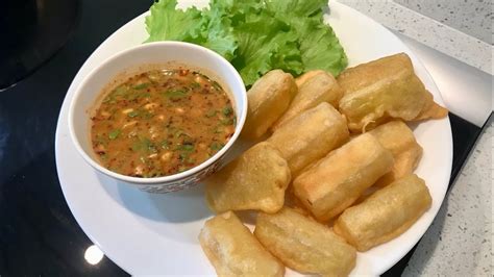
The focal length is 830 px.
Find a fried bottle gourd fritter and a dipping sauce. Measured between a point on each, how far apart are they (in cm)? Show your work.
Fried bottle gourd fritter: pixel (385, 94), depth ≈ 55.3 cm
Dipping sauce: pixel (162, 123), depth ≈ 53.2 cm
Difference in the image plane ≈ 14.7 cm
Depth difference = 55.3 - 53.2 = 2.1 cm
Total distance = sqrt(difference in the image plane^2 + depth difference^2) = sqrt(14.7^2 + 2.1^2) = 14.8 cm
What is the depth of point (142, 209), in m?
0.542
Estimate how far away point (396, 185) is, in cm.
52.9
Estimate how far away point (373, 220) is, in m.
0.513
